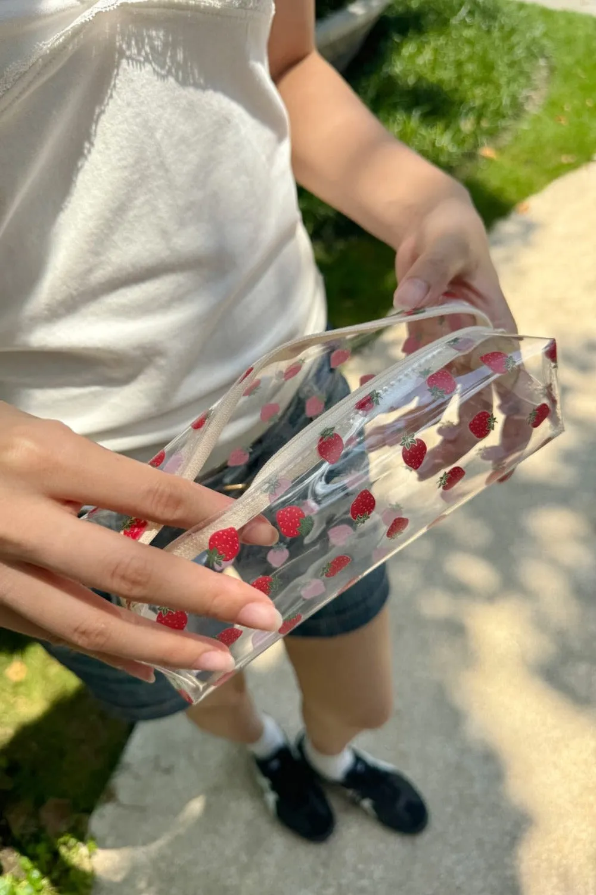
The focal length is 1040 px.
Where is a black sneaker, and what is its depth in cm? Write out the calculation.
Pixel: (381, 792)
Edges: (300, 738), (426, 823)
Size in the image = sqrt((426 - 300)**2 + (823 - 738)**2) = 152 px
Physical size ~ 21.0 cm
Depth = focal length * physical size / size in the image = 1040 * 21.0 / 152 = 143.7 cm
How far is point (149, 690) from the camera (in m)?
1.025
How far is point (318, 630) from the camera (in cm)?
106.5
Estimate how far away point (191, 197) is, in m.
0.861
